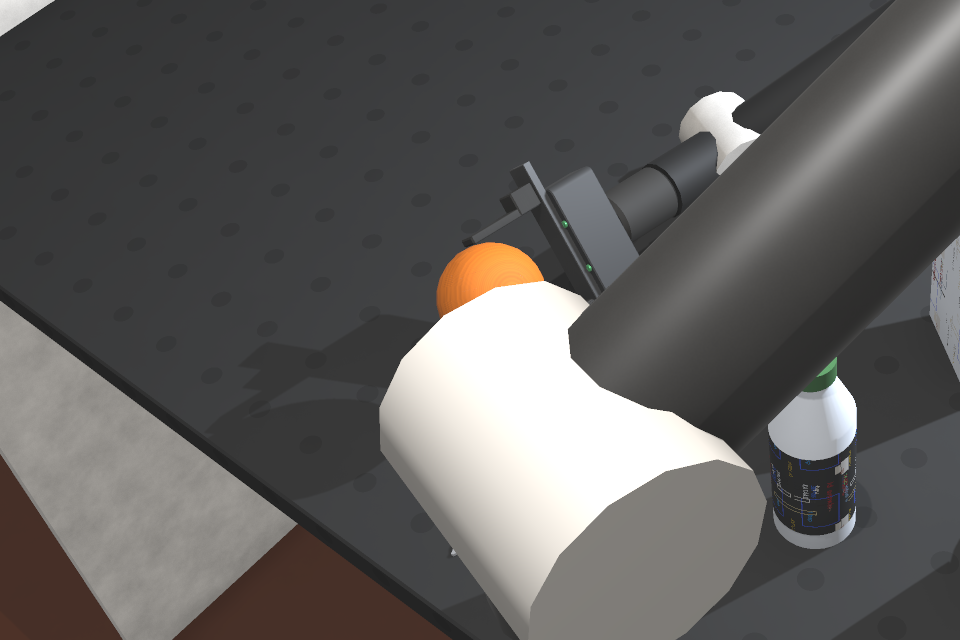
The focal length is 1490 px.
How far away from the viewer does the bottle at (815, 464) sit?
Around 0.881 meters

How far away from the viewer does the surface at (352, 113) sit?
Around 1.336 meters

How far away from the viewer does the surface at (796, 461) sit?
Around 0.884 meters

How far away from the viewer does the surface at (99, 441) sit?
Around 1.869 meters

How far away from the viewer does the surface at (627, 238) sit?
Around 1.024 meters

